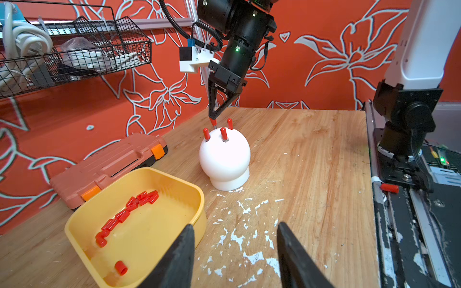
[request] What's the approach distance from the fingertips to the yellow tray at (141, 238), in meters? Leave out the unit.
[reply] 0.131
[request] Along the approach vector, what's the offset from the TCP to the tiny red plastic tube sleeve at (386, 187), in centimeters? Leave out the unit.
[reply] 16.5
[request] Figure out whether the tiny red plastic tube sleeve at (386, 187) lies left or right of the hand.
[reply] right
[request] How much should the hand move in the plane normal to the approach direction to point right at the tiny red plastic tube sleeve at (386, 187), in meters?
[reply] right by 0.282; down by 0.121
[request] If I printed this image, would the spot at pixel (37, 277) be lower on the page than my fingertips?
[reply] yes
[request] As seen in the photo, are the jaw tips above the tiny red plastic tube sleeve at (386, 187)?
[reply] no
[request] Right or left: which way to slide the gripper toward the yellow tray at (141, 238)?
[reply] left
